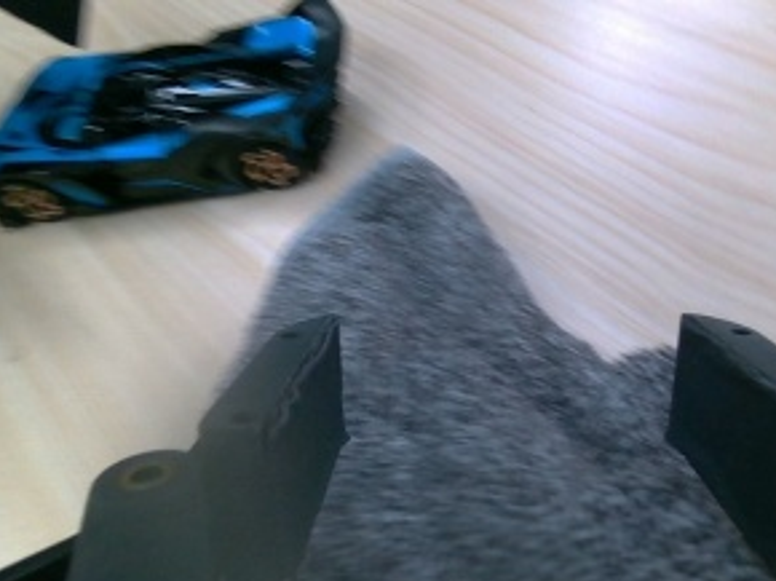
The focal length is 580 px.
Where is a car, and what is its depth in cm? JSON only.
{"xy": [175, 121], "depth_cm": 19.4}
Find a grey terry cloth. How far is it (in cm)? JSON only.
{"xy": [523, 523], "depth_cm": 11.7}
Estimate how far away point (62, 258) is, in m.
0.207
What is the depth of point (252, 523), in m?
0.067
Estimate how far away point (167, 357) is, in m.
0.179
